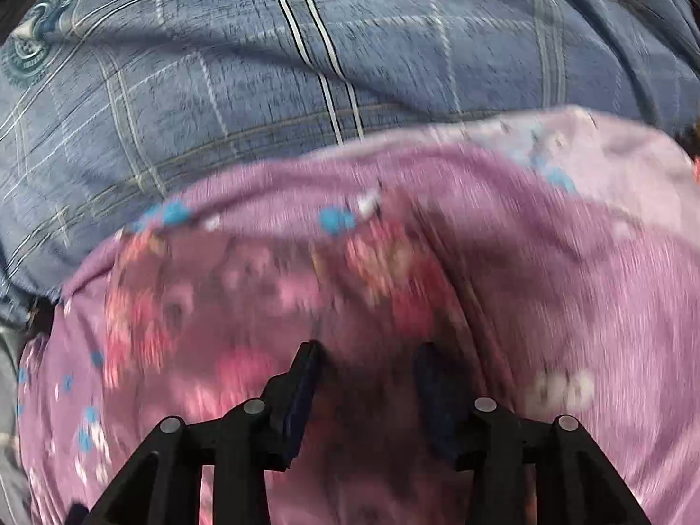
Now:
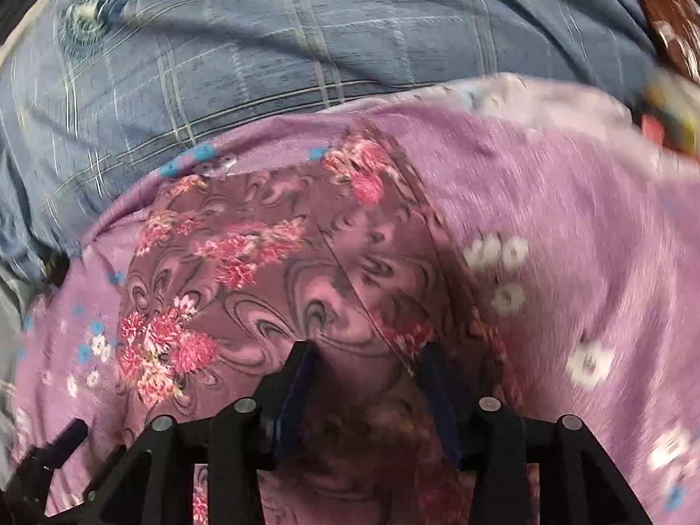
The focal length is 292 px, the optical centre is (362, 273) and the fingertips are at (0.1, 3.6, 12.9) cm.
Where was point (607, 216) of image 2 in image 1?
[683, 357]
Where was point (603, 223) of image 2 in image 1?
[674, 364]
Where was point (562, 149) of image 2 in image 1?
[654, 261]
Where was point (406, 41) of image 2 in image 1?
[453, 51]
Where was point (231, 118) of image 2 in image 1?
[207, 158]
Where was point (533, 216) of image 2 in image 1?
[605, 345]
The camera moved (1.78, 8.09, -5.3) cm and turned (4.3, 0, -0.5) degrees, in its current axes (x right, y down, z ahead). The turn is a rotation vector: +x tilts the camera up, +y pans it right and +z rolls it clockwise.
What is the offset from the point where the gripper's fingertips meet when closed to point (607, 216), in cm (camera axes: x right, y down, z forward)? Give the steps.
Match in image 1: (683, 357)
Lens distortion: too large to triangulate
Depth by eye ~ 11.8 cm
Right of the camera ~ 13.8 cm
Down from the camera ~ -3.2 cm
Offset = (right, down, depth) - fingertips = (13.8, -3.2, 11.8) - (0.1, 3.6, 12.9) = (13.7, -6.8, -1.1) cm
Between the fingers? no
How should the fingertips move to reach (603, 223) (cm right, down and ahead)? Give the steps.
Match in image 1: (674, 364)
Lens distortion: too large to triangulate
Depth by eye ~ 12.0 cm
Right of the camera ~ 13.5 cm
Down from the camera ~ -2.8 cm
Offset = (right, down, depth) - fingertips = (13.5, -2.8, 12.0) - (0.1, 3.6, 12.9) = (13.4, -6.4, -0.9) cm
Between the fingers? no
